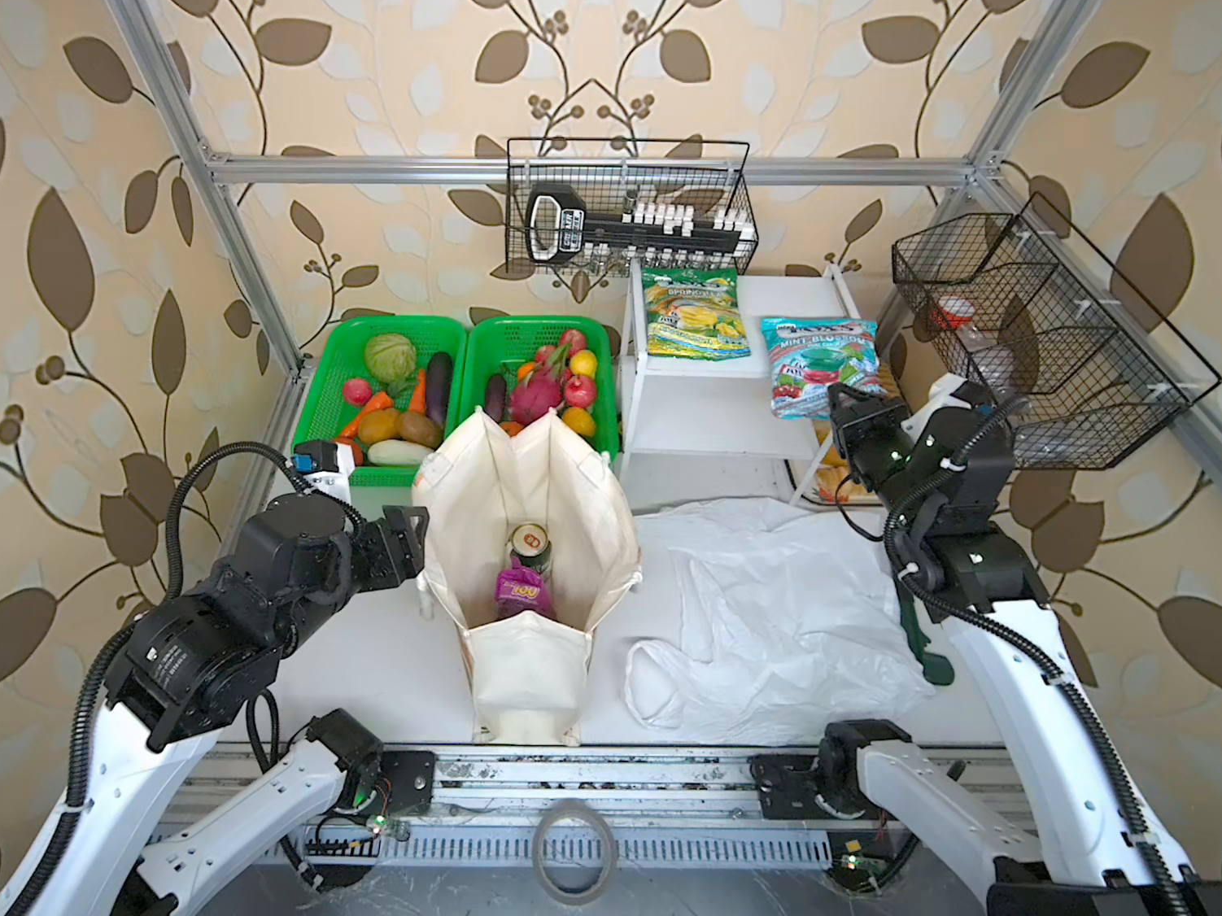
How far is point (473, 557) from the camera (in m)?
0.868
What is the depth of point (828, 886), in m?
0.684
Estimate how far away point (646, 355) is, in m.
0.754
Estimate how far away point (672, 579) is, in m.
0.923
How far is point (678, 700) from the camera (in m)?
0.813
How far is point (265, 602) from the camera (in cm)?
41.5
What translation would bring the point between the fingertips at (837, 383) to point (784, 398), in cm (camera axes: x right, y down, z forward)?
-5.9, 1.7, 0.6
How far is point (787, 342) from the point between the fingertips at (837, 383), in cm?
8.1
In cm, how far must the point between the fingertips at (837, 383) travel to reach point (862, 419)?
10.8
